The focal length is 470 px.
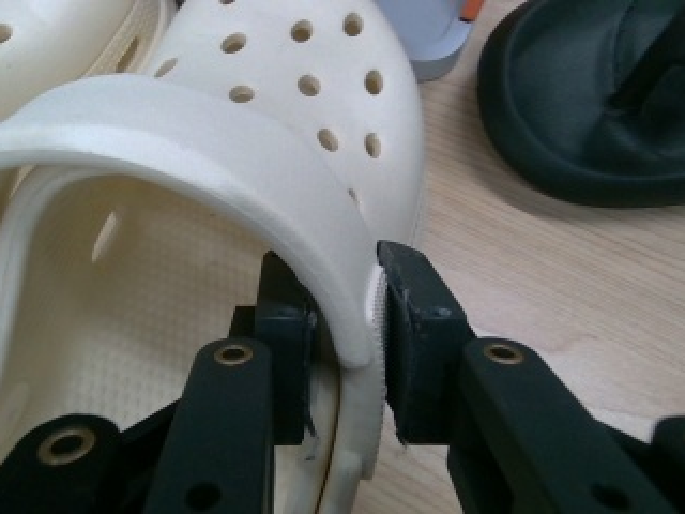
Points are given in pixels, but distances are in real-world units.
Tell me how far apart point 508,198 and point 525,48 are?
0.062 m

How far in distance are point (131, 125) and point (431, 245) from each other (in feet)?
0.463

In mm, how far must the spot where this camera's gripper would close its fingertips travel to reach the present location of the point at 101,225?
71

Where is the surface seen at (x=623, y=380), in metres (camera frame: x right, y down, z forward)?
(0.100, 0.044, 0.174)

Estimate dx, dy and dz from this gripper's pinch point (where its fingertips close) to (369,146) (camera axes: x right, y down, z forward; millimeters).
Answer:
(8, -39, 26)

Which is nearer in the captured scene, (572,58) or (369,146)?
(369,146)

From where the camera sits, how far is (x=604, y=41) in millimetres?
203

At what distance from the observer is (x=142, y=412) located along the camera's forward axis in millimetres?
142

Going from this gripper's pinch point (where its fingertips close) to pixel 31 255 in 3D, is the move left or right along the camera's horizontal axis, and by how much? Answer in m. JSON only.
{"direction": "left", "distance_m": 0.061}

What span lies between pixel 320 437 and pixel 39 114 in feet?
0.236

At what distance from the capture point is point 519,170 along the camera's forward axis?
0.618ft

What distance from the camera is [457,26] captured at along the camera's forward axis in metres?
0.213

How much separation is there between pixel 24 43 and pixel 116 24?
0.034 m

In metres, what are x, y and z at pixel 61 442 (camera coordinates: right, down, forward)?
(-0.035, 0.023, 0.055)

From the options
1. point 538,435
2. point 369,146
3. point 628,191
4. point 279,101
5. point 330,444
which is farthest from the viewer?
point 628,191

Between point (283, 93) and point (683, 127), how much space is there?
0.166 metres

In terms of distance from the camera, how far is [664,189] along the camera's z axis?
0.597 feet

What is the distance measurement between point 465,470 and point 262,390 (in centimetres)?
3.4

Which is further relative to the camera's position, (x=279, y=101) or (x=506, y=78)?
(x=506, y=78)

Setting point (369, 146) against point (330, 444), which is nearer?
point (330, 444)

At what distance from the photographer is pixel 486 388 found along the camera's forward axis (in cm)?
6.4

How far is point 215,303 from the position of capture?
160 mm

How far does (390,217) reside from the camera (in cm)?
13.2

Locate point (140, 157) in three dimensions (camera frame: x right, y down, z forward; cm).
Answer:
(-2.9, -1.4, 6.4)

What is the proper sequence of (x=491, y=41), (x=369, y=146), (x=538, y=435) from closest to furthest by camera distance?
1. (x=538, y=435)
2. (x=369, y=146)
3. (x=491, y=41)

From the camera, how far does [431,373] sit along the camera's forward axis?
77 mm

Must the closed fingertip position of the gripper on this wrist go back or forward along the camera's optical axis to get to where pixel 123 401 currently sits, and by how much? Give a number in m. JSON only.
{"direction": "forward", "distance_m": 0.028}
